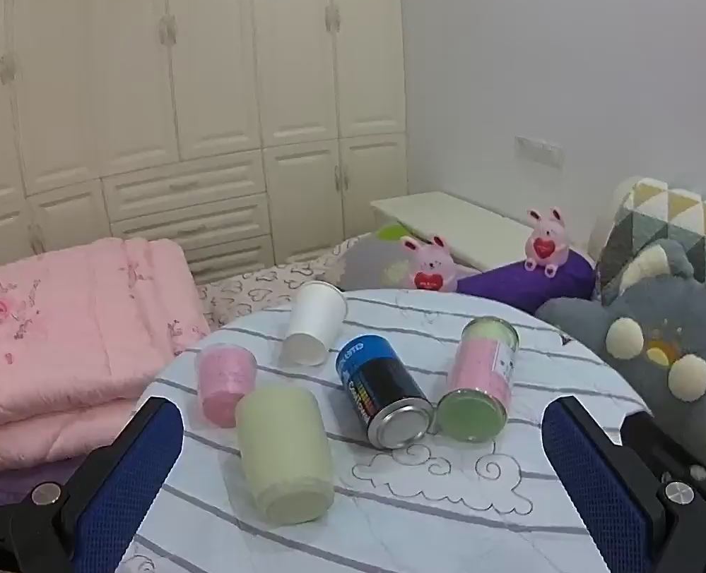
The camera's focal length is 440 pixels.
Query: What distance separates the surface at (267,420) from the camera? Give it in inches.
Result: It's 13.2 in away.
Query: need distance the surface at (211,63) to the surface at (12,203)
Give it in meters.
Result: I'd say 1.140 m.
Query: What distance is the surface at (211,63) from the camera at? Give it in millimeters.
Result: Roughly 1708 mm.
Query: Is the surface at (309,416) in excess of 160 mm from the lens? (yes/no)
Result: yes
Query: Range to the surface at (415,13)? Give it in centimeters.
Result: It's roughly 183.6 cm from the lens.
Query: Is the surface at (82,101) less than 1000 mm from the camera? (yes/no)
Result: no
